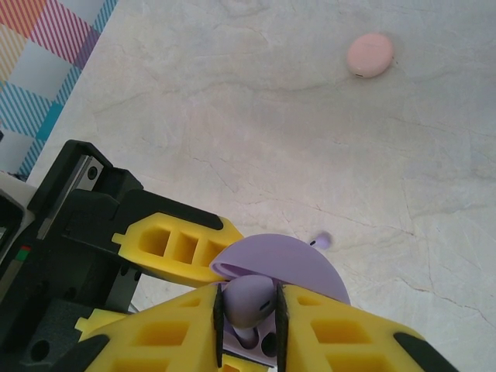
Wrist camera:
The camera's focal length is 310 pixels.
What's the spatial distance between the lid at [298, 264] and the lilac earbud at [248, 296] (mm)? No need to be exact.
Approximately 21 millimetres

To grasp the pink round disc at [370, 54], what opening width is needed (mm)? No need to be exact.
Approximately 49 millimetres

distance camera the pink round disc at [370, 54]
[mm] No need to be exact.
Approximately 337 millimetres

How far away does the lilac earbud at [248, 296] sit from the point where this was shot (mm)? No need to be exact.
Approximately 89 millimetres

